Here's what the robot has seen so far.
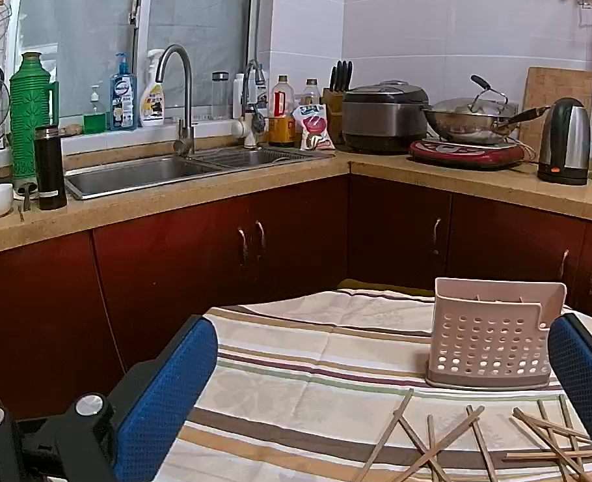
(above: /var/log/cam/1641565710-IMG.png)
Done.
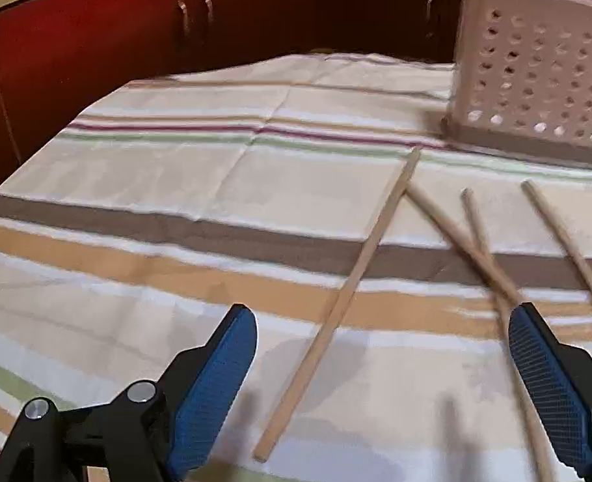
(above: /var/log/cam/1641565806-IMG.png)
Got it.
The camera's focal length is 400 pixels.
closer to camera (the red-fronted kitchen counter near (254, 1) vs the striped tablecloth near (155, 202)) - The striped tablecloth
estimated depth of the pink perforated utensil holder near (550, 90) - 246 millimetres
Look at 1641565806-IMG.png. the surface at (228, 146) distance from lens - 323 millimetres
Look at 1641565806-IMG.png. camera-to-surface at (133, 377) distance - 172 millimetres
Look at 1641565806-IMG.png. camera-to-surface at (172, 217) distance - 258 millimetres
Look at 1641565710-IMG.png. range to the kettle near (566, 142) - 825 millimetres
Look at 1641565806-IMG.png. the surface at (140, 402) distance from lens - 79 millimetres
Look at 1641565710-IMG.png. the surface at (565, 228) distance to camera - 754 millimetres
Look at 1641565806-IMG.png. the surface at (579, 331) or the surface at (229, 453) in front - The surface at (229, 453)
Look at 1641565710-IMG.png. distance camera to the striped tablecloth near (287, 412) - 489 millimetres
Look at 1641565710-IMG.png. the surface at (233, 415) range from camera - 485 millimetres
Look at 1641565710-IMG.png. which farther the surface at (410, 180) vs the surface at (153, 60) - The surface at (153, 60)
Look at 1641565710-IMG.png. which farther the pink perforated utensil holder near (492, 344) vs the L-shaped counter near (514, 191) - The L-shaped counter
